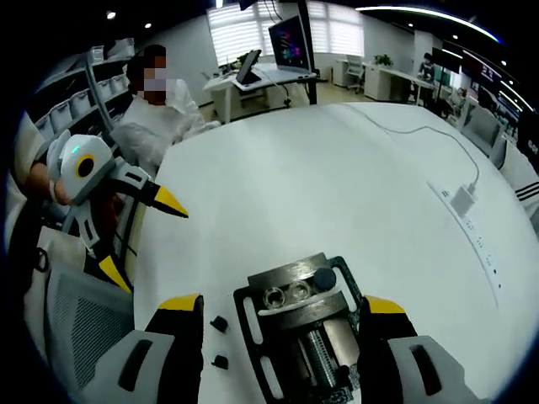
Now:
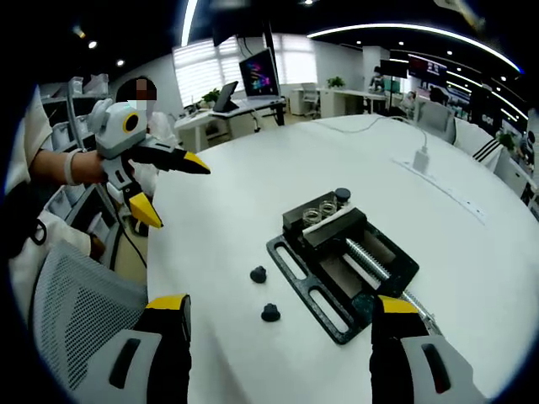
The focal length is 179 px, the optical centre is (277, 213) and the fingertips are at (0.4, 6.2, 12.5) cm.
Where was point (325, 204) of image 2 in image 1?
[299, 282]
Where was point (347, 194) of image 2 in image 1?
[330, 282]
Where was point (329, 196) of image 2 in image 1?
[315, 262]
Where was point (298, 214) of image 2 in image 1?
[263, 283]
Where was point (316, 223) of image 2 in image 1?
[276, 308]
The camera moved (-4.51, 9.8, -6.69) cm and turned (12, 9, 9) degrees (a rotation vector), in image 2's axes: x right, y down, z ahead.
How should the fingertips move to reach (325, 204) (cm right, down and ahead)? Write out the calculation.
In image 1: (299, 282)
Lens distortion: small
Without the rotation = (299, 282) rotated by (-12, -9, -9) degrees = (286, 326)
Shift in y = 326 - 204 = 122 px
Pixels from centre = 326 - 213 = 113 px
Depth = (focal length * move down - pixels from centre * move ahead) / shift = (179 * 9.8 - 113 * (-6.69)) / 122 = (1754.2 - (-755.97)) / 122 = 2510.17 / 122 = 20.6 cm
Right of the camera ~ 5.7 cm
Down from the camera ~ -1.1 cm
Offset = (right, down, depth) - fingertips = (5.7, -1.1, 20.6) - (0.4, 6.2, 12.5) = (5.3, -7.3, 8.1) cm
If I closed now, would that point be between the fingertips? no
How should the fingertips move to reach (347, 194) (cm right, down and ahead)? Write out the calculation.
In image 1: (330, 282)
Lens distortion: small
Without the rotation = (330, 282) rotated by (-12, -9, -9) degrees = (318, 317)
Shift in y = 317 - 194 = 123 px
Pixels from centre = 317 - 213 = 104 px
Depth = (focal length * move down - pixels from centre * move ahead) / shift = (179 * 9.8 - 104 * (-6.69)) / 123 = (1754.2 - (-695.76)) / 123 = 2449.96 / 123 = 19.9 cm
Right of the camera ~ 8.2 cm
Down from the camera ~ -2.2 cm
Offset = (right, down, depth) - fingertips = (8.2, -2.2, 19.9) - (0.4, 6.2, 12.5) = (7.8, -8.4, 7.4) cm
If I closed now, would that point be between the fingertips? no
